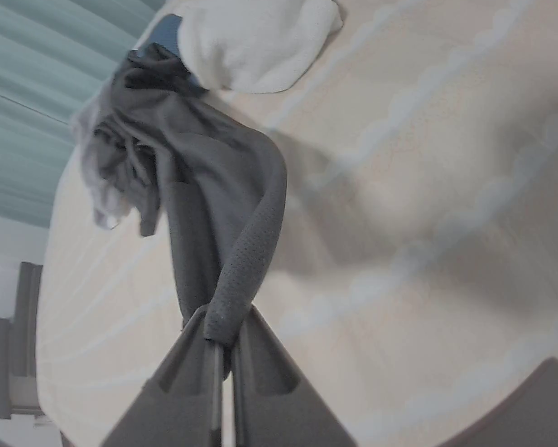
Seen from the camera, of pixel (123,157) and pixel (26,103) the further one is pixel (26,103).
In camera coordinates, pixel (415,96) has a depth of 5.2 inches.
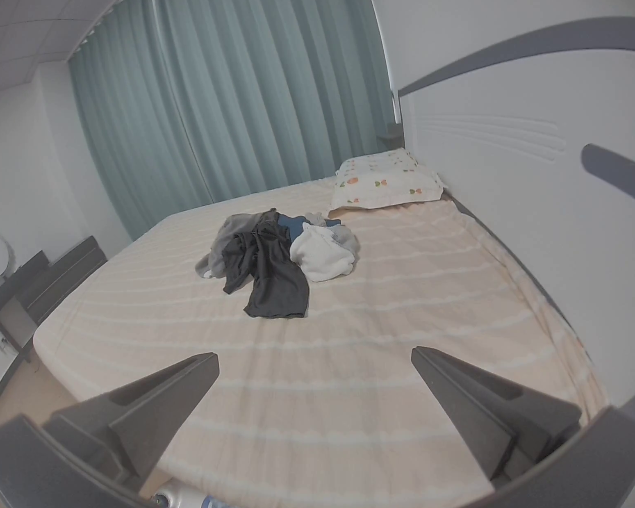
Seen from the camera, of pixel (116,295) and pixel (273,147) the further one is pixel (273,147).
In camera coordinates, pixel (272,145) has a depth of 60.3 inches.
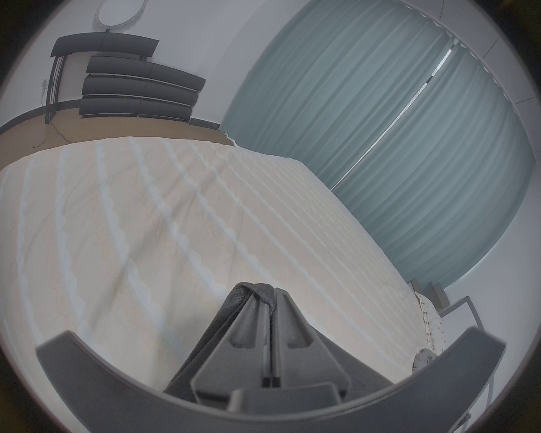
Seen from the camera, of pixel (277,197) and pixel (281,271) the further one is pixel (277,197).
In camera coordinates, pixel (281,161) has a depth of 29.3 inches.
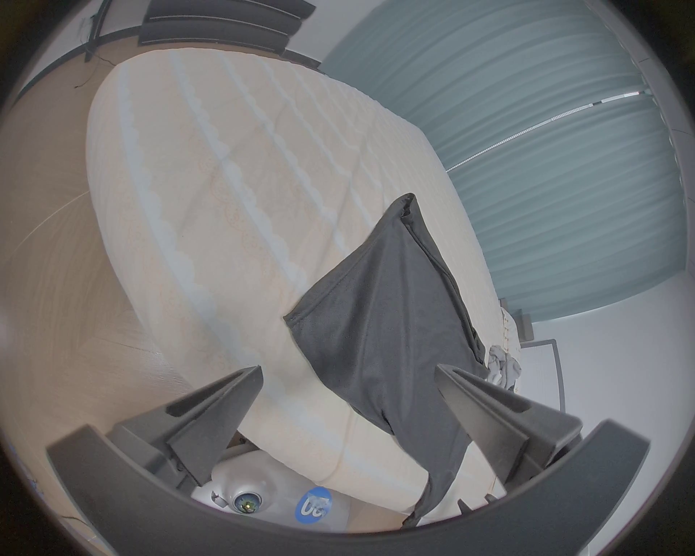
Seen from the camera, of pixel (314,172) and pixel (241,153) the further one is pixel (314,172).
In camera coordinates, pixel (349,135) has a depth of 11.6 inches.
